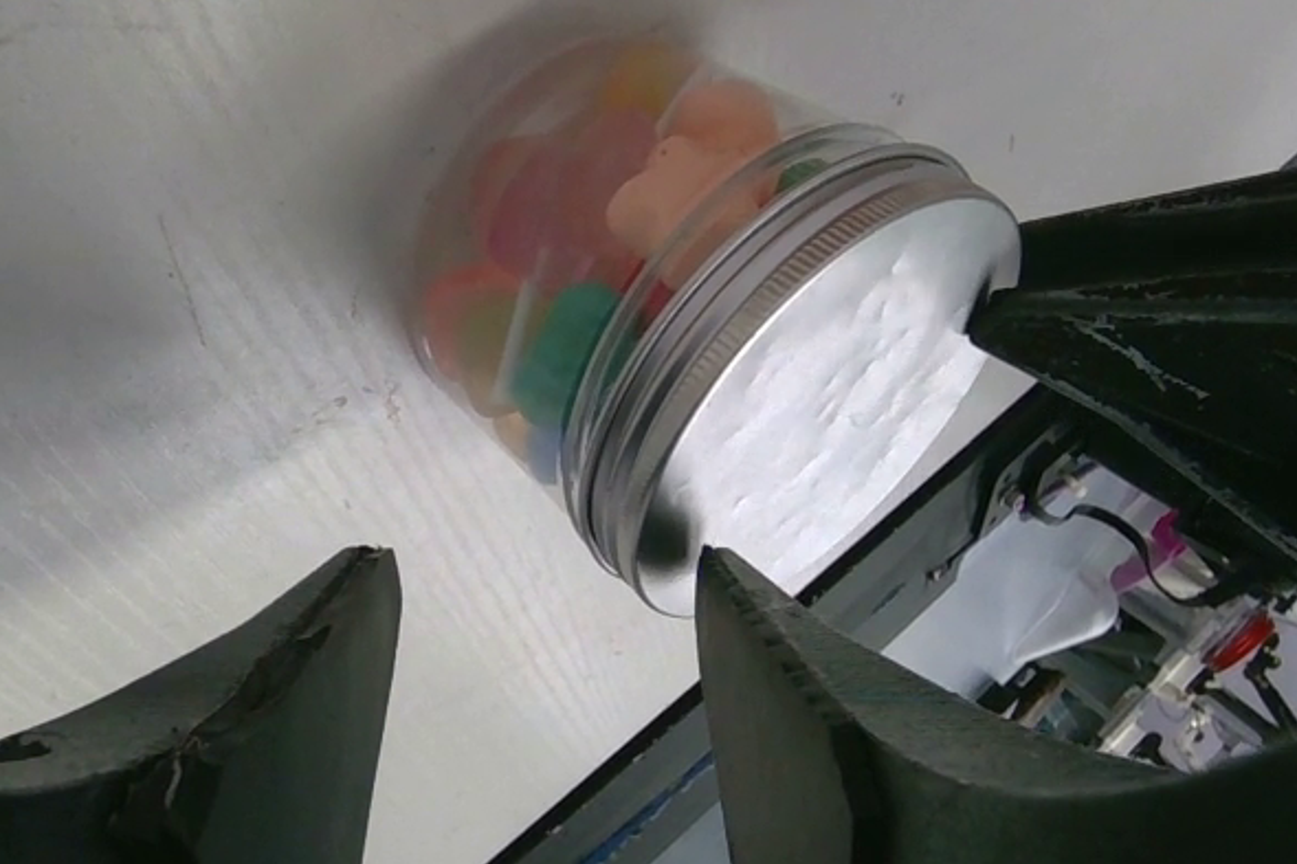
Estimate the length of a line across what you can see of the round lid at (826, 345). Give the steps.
Physical span ~ 7.4 cm
Edge pixels: (625, 576), (970, 182)
Apparent span = sqrt((970 - 625)**2 + (576 - 182)**2) = 524 px
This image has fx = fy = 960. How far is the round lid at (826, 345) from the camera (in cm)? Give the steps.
Depth = focal length * physical span / apparent span = 960 * 7.4 / 524 = 13.6 cm
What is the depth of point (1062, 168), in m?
0.316
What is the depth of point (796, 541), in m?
0.168
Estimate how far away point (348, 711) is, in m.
0.114
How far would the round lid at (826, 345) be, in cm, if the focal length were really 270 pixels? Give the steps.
Depth = focal length * physical span / apparent span = 270 * 7.4 / 524 = 3.8 cm
